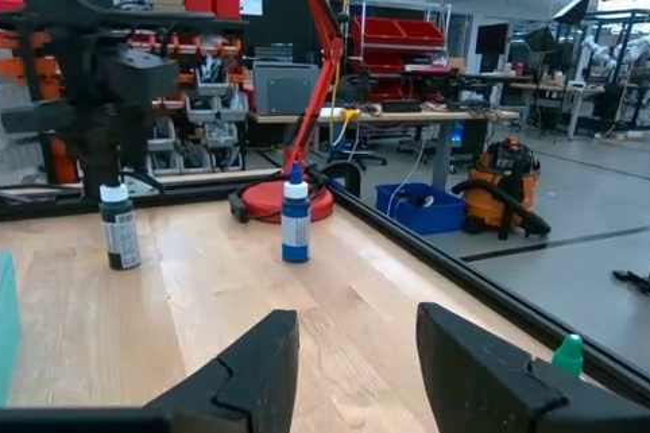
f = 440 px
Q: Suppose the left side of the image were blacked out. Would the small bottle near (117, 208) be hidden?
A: yes
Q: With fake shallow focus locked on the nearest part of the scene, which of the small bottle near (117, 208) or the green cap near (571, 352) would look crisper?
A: the green cap
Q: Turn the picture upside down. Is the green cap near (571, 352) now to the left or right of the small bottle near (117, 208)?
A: left
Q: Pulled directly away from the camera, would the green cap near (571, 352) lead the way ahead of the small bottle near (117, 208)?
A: no
